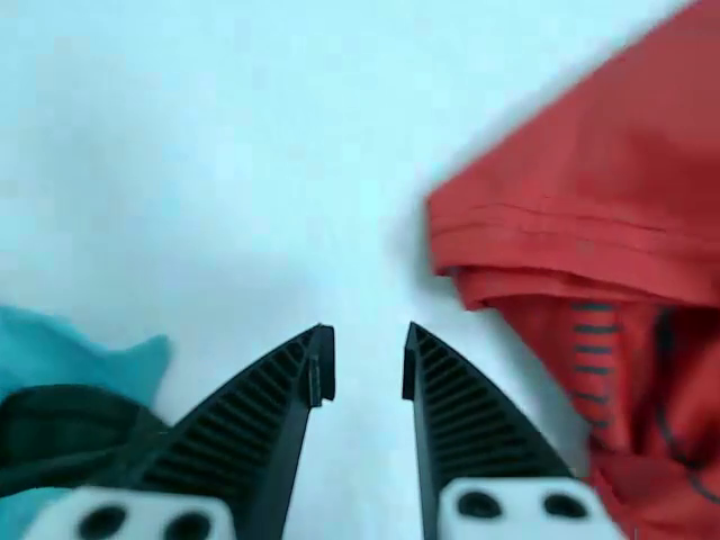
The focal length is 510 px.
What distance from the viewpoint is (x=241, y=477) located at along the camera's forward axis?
84 mm

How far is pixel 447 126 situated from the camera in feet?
0.58

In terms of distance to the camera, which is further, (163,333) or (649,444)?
(163,333)

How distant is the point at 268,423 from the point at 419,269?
3.96 inches

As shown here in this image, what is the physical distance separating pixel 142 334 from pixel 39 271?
0.06 m

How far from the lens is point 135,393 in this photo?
206 mm

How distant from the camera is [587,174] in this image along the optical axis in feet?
0.53

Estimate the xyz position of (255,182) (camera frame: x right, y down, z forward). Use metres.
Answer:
(-0.040, -0.034, 0.196)

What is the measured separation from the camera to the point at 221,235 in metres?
0.20

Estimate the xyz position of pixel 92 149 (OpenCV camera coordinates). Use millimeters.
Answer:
(-110, -50, 211)

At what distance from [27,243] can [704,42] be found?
267 mm

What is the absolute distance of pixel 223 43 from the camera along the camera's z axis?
0.638 ft

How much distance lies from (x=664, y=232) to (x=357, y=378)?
0.12 m

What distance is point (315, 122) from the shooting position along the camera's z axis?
7.42 inches

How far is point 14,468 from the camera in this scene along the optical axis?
0.21m

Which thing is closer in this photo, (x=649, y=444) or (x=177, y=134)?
(x=649, y=444)

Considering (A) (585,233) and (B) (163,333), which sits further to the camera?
(B) (163,333)

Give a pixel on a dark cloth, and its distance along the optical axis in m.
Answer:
[56, 440], 0.211 m
